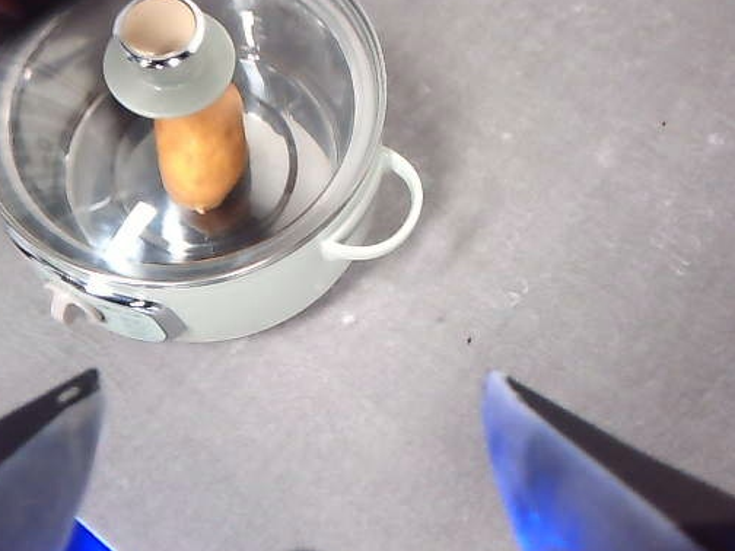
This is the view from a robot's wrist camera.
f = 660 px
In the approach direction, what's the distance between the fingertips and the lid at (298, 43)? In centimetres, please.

33.6 centimetres

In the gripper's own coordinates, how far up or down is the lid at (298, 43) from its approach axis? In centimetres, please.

up by 4.9 centimetres

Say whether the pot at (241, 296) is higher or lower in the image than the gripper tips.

higher

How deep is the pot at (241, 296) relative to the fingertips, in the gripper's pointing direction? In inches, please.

8.9 inches

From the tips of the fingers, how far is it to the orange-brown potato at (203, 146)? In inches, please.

11.6 inches

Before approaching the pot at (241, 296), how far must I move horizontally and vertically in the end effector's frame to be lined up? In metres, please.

left by 0.030 metres, down by 0.083 metres

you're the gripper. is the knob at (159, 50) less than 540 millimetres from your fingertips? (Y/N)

Y

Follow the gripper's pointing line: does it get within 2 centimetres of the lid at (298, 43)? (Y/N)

N

